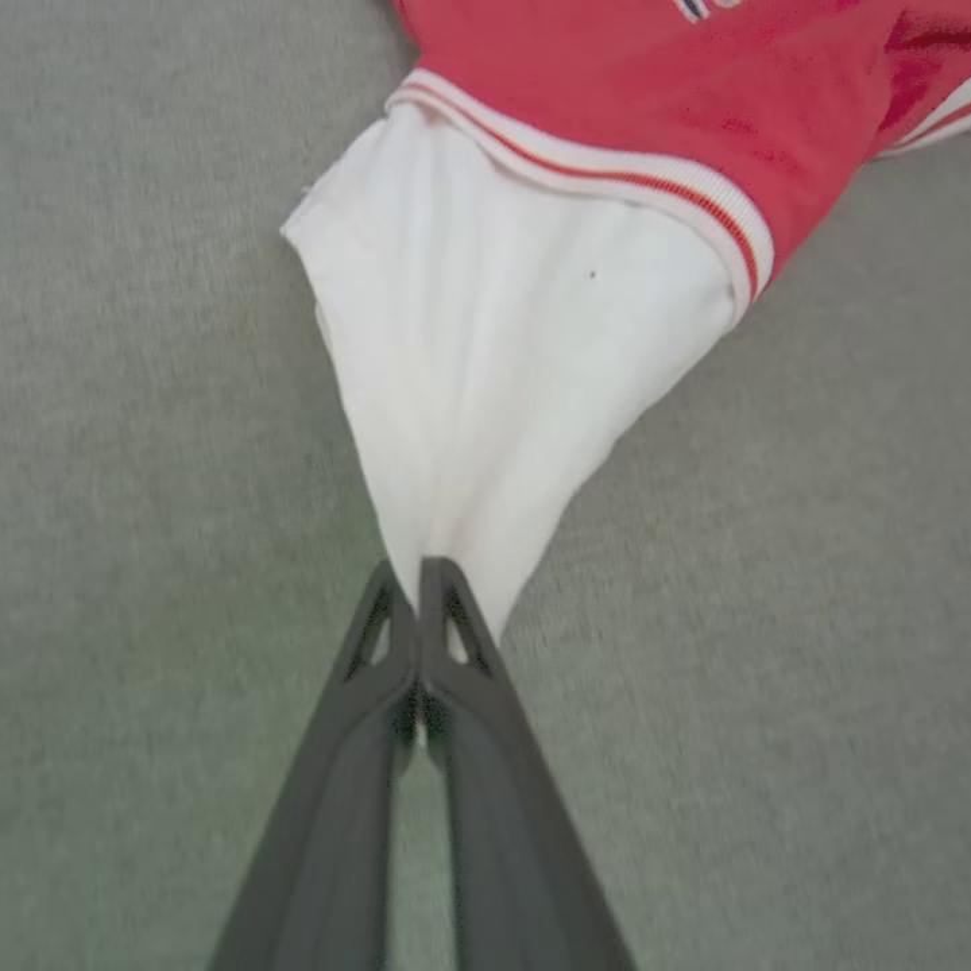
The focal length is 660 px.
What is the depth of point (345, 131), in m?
0.20
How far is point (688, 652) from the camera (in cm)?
15.5
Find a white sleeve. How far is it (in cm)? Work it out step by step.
Location: (522, 301)
Endpoints: (292, 216), (606, 453)
Size in pixels = √((606 − 292)² + (453 − 216)²) = 393 px
Physical size ≈ 9.3 cm
Distance = focal length × physical size ÷ size in pixels = 660 × 9.3 ÷ 393 = 15.6 cm
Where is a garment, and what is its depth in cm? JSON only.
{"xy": [612, 130], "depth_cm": 15.9}
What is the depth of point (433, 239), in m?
0.15
